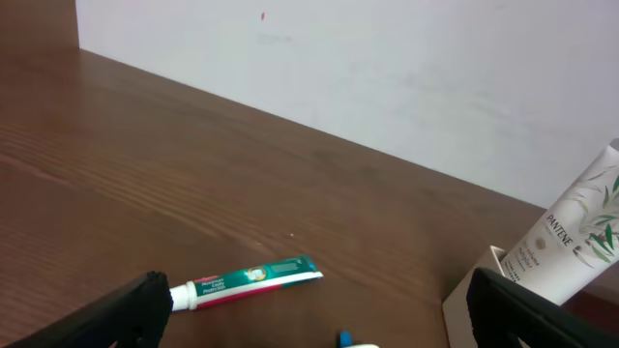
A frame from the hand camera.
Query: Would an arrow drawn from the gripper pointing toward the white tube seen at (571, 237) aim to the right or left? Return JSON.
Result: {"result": "right"}
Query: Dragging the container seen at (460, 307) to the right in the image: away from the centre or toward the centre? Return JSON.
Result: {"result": "away from the centre"}
